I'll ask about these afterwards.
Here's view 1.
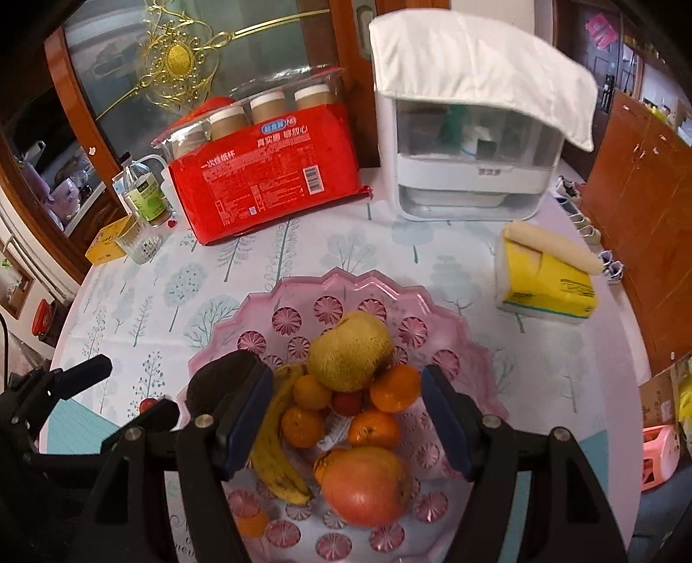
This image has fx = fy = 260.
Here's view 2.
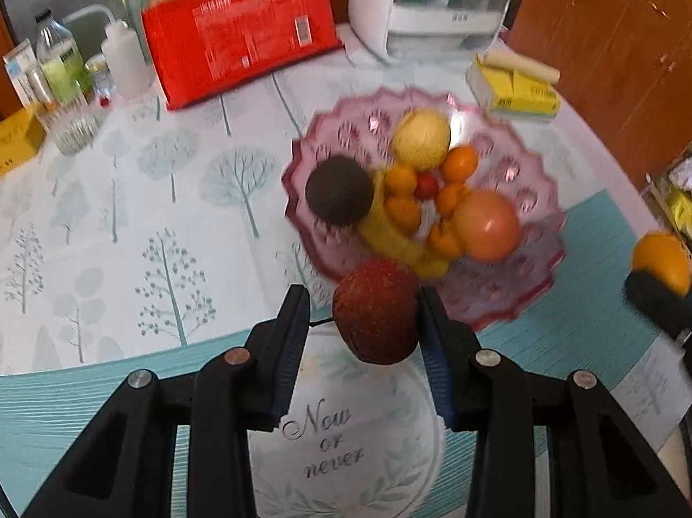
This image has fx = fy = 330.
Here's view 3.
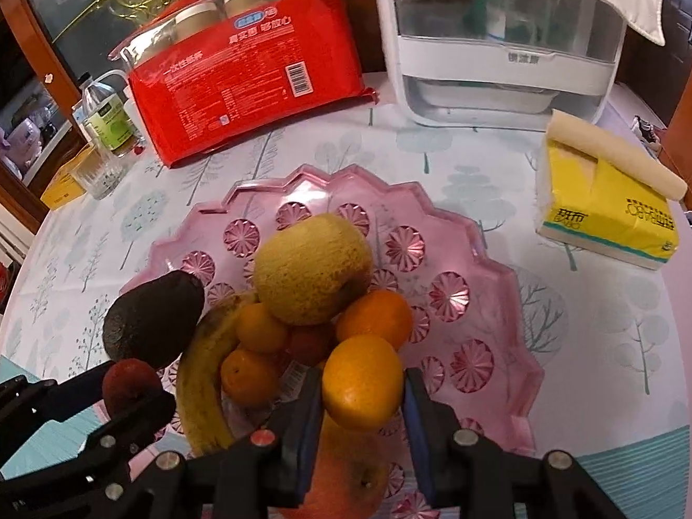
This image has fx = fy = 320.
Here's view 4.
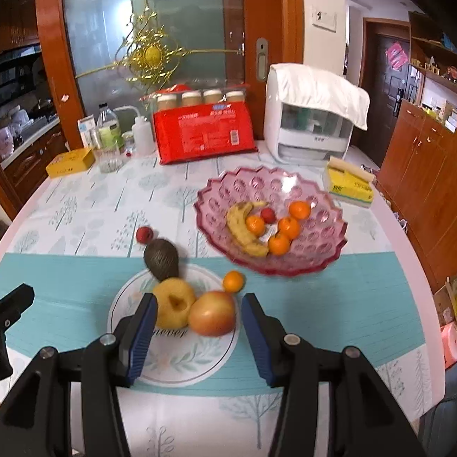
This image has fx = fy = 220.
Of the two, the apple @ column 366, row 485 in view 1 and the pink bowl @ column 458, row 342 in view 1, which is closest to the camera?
the apple
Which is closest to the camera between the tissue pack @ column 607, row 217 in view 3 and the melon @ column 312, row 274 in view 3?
the melon
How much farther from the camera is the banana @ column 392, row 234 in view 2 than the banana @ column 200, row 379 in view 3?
0.107 m
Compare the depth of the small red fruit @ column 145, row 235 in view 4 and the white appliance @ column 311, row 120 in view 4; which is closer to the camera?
the small red fruit
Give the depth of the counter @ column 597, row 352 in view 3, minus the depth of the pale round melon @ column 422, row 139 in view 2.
-0.123 m
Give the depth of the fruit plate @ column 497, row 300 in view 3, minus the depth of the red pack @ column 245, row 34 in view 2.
-0.237 m
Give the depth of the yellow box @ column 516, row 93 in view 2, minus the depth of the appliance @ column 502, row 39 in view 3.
0.231 m
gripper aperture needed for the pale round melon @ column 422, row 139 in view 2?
0.057 m
